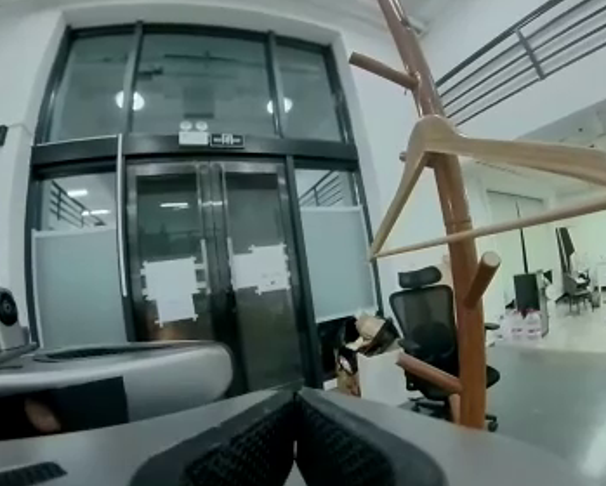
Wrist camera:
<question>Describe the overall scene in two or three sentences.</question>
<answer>This is an indoor space with pale walls, a grey floor and tall dark-framed glass double doors that have white paper stuck on them. A wooden coat stand with a wooden hanger is in the foreground on the right, with a black mesh office chair behind it. Dark gripper fingers show at the bottom of the view, and a railing runs along an upper level at the top right.</answer>
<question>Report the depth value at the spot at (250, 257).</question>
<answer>266 centimeters</answer>
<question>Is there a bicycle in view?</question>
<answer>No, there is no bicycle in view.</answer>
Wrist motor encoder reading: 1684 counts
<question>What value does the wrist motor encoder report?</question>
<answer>1684 counts</answer>
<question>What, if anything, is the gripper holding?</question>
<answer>The gripper isn't holding anything.</answer>
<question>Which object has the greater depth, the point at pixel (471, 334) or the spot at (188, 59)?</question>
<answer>The spot at (188, 59)</answer>
